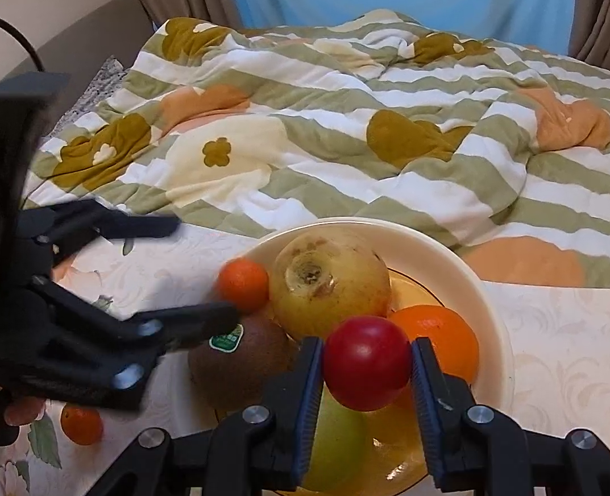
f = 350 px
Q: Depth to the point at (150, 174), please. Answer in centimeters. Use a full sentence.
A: The depth of the point at (150, 174) is 72.5 cm.
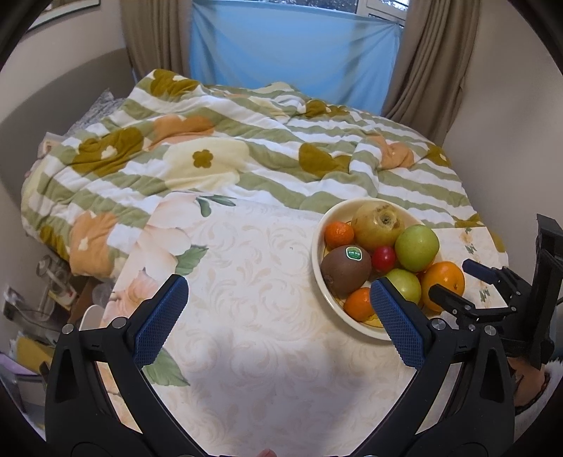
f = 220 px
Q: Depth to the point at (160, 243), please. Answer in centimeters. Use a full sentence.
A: The depth of the point at (160, 243) is 25.8 cm.
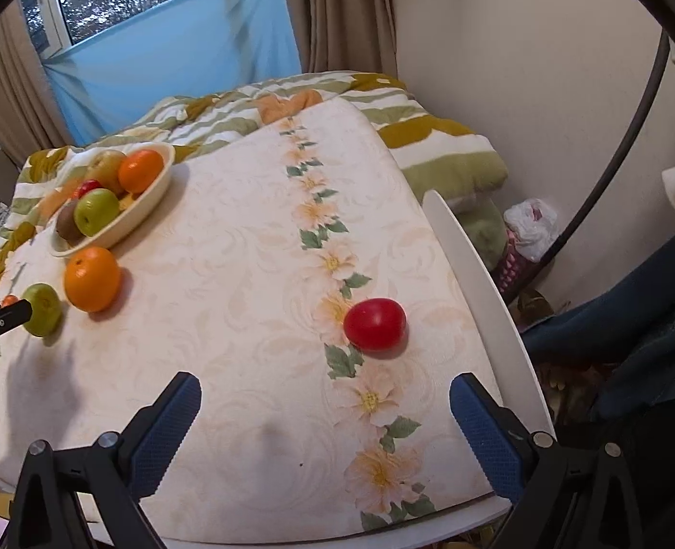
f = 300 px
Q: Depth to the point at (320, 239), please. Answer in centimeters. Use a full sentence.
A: The depth of the point at (320, 239) is 22.4 cm.
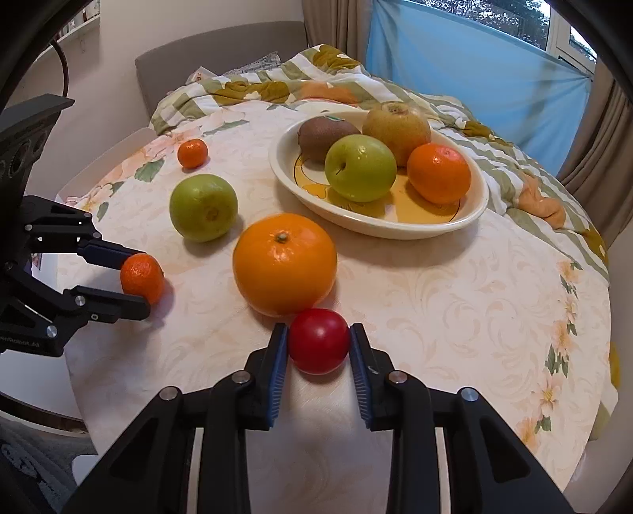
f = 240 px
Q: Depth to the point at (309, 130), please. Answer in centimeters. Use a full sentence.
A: The depth of the point at (309, 130) is 19.7 cm.
